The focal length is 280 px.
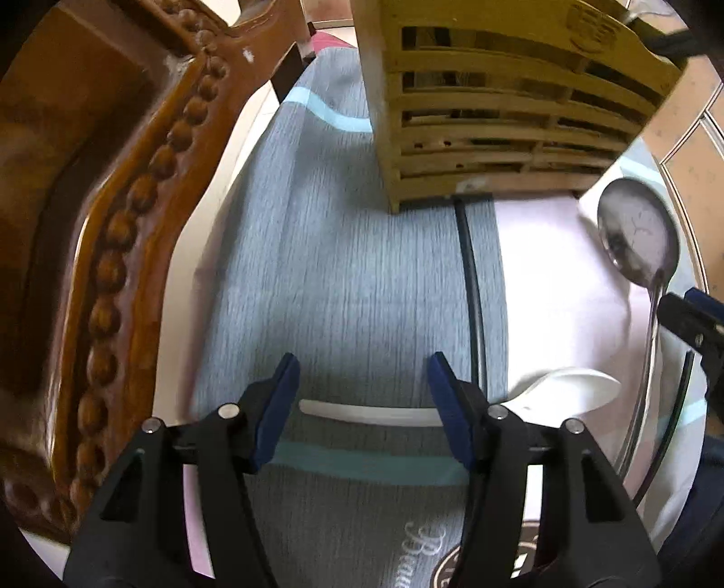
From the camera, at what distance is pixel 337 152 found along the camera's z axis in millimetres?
173

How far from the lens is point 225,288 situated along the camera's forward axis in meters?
0.145

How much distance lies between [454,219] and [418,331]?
0.223 ft

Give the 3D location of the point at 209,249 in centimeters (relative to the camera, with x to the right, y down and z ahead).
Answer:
(-9.7, -2.4, 15.6)

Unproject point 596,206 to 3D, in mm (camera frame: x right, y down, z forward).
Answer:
(175, -61, 147)

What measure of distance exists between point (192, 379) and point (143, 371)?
74 millimetres

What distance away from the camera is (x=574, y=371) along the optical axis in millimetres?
109

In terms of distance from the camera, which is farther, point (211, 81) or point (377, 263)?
point (377, 263)

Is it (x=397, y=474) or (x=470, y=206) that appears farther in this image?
(x=470, y=206)

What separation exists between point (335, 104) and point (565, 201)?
7.37 inches

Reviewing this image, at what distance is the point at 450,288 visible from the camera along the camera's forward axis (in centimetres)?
14.0

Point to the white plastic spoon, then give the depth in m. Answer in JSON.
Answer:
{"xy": [561, 389], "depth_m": 0.113}

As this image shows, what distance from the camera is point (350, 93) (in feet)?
0.619

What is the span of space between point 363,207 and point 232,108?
9.2 cm

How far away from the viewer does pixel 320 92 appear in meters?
0.180

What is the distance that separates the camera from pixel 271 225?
15.6 cm

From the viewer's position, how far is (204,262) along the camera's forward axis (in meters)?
0.154

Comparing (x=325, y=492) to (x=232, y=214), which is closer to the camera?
(x=325, y=492)
